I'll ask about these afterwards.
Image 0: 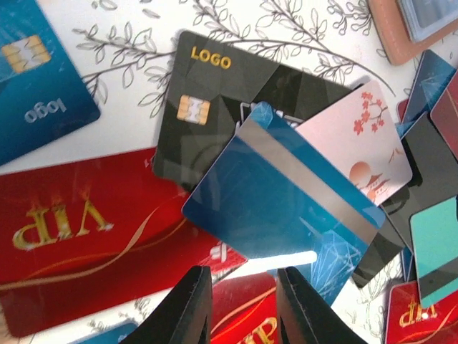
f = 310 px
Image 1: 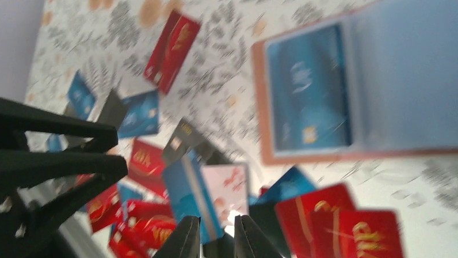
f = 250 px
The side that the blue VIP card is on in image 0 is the right.
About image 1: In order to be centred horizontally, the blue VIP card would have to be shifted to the right.
